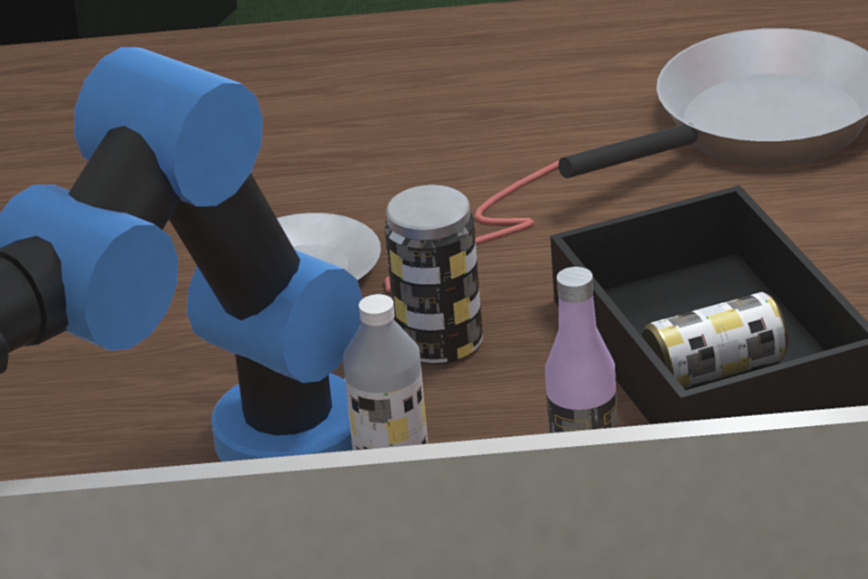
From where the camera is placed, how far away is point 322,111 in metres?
3.31

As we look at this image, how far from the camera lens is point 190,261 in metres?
3.07

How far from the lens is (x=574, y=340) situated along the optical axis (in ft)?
8.49

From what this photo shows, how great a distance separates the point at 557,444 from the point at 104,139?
450mm

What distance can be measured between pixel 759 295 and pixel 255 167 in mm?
644

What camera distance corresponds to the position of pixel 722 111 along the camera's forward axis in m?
3.23

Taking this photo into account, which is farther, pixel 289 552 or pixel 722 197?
pixel 722 197

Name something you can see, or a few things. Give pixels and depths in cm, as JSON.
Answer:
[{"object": "pan", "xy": [752, 101], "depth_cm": 324.8}, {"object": "bottle", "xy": [383, 381], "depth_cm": 266.1}]

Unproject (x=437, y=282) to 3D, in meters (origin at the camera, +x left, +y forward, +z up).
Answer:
(-0.003, 2.828, 0.006)

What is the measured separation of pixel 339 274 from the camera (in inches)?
105.60

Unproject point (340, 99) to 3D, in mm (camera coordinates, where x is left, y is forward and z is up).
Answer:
(102, 3325, 206)

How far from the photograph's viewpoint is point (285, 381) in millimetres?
2715

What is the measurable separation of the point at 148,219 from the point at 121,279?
0.223 feet

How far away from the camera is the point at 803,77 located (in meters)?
3.28

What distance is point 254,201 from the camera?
2589mm

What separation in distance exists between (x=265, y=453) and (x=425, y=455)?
35.4 centimetres

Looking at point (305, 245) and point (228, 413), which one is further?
point (305, 245)

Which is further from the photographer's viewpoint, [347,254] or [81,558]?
[347,254]
